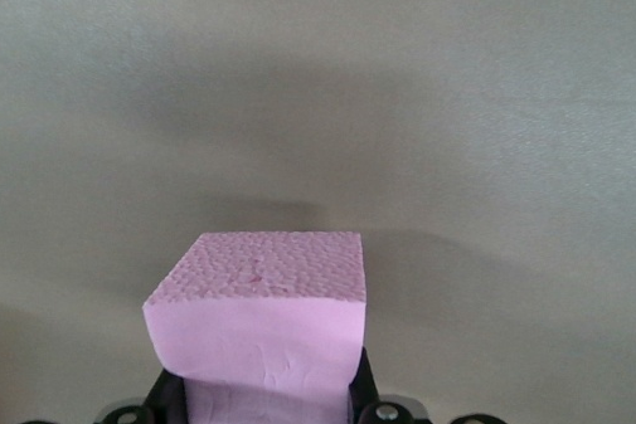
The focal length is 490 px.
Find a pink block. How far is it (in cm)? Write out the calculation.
Location: (255, 317)
Edges: (163, 362), (358, 362)
Apparent size = 358 − 163 = 195 px
True size ≈ 5.3 cm
Depth = focal length × true size / apparent size = 490 × 5.3 / 195 = 13.3 cm
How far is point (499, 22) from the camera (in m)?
0.199
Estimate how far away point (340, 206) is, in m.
0.224
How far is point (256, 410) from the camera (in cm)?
13.2
